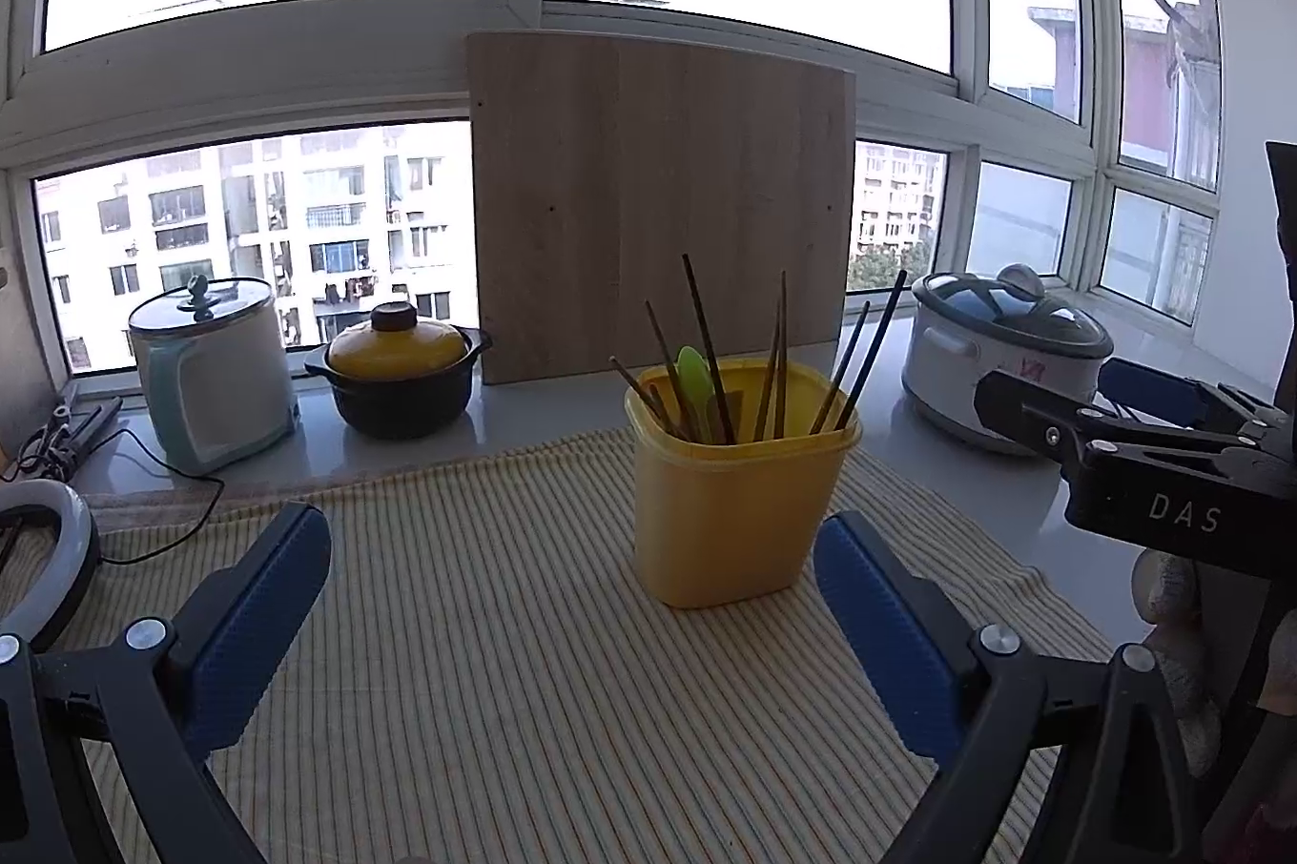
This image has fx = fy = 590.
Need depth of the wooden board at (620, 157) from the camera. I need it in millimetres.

667 mm

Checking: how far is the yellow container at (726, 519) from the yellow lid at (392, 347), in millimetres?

372 mm

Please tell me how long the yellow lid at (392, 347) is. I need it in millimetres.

142 mm

